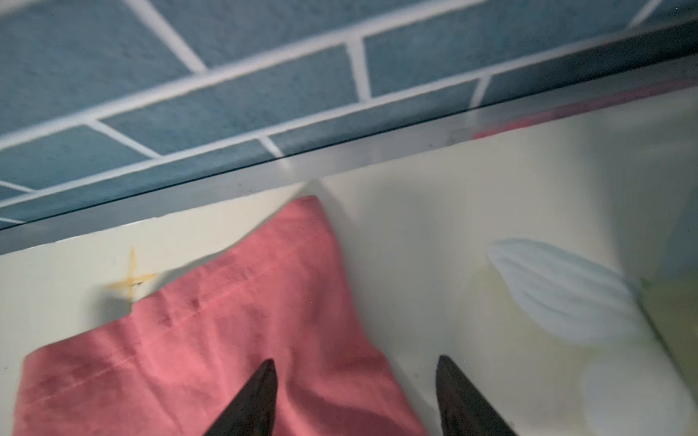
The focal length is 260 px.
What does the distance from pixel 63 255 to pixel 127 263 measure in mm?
50

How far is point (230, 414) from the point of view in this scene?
0.220ft

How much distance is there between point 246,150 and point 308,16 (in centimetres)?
8.4

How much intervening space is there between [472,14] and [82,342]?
9.12 inches

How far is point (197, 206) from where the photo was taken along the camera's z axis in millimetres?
155

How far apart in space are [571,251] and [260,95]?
15.4 centimetres

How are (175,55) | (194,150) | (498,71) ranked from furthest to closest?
(194,150)
(498,71)
(175,55)

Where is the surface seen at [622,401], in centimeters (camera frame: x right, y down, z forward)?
(10.5, 6.6, 9.5)

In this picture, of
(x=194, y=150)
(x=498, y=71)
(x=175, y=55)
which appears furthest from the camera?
(x=194, y=150)

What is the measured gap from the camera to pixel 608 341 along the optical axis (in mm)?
100

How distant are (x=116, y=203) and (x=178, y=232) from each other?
0.057 meters

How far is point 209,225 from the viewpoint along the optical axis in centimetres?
14.7

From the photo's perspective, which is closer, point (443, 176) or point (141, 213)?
point (443, 176)

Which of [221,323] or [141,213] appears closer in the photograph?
[221,323]

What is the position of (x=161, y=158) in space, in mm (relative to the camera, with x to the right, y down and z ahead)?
(-108, -32, 149)

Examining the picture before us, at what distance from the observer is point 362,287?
12.2 cm

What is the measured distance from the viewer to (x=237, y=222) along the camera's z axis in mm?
145

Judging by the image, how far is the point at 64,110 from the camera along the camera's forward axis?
0.112 m

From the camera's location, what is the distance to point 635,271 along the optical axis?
0.105m

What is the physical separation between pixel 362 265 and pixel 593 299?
0.098m

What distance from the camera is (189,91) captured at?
0.112m

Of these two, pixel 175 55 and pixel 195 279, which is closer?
pixel 175 55

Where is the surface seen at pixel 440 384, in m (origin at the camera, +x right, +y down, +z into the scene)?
(0.031, 0.053, 0.086)
